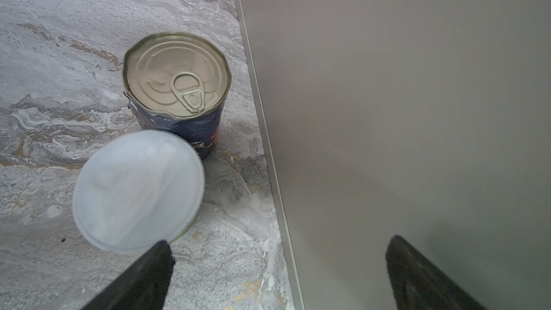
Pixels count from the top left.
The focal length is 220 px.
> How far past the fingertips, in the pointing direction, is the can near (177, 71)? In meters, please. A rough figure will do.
0.10 m.
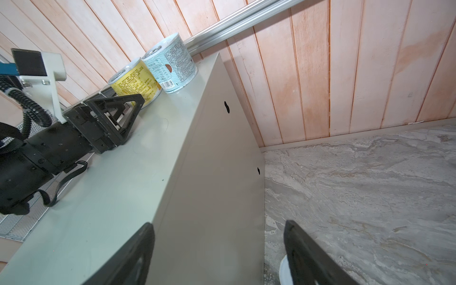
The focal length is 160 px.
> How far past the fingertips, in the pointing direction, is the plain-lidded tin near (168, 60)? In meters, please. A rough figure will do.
0.21 m.
